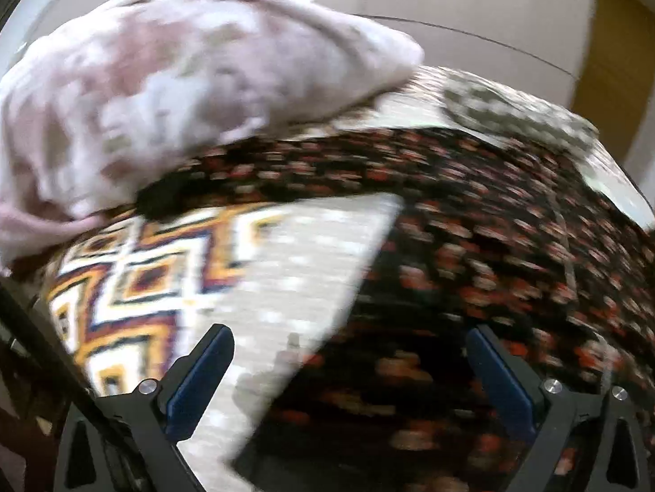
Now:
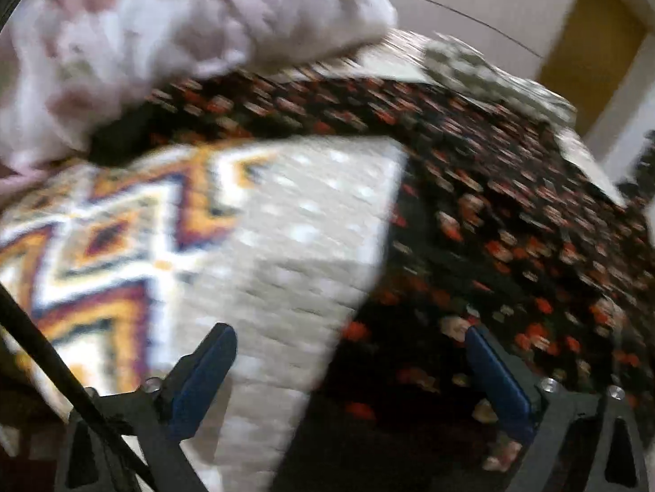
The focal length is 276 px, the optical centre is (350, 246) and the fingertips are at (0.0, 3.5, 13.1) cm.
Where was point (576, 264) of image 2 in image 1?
[569, 304]
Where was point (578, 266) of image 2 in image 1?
[571, 306]
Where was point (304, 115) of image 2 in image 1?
[311, 177]
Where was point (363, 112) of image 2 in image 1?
[360, 171]
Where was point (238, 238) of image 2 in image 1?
[244, 285]
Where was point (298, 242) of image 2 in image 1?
[288, 290]
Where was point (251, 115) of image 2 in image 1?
[265, 180]
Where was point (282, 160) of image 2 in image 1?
[287, 221]
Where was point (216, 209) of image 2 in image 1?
[232, 261]
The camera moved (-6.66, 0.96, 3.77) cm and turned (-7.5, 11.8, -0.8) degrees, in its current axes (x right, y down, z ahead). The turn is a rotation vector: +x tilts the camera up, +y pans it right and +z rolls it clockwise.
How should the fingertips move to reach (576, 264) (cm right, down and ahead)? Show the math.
Match in image 1: (569, 304)
Lens distortion: too large to triangulate
Estimated depth ≈ 22.7 cm
Right of the camera ≈ 24.7 cm
Down from the camera ≈ 2.0 cm
From the fingertips = (right, down, depth) - fingertips = (24.7, 2.0, 22.7) - (0.0, 3.5, 13.1) = (24.7, -1.5, 9.6) cm
Would closing now pinch that exact spot? no
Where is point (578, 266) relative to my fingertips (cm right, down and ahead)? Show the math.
Match in image 1: (571, 306)
Lens distortion: too large to triangulate
Estimated depth ≈ 22.6 cm
Right of the camera ≈ 25.0 cm
Down from the camera ≈ 2.2 cm
From the fingertips = (right, down, depth) - fingertips = (25.0, 2.2, 22.6) - (0.0, 3.5, 13.1) = (25.0, -1.3, 9.5) cm
Would closing now pinch that exact spot? no
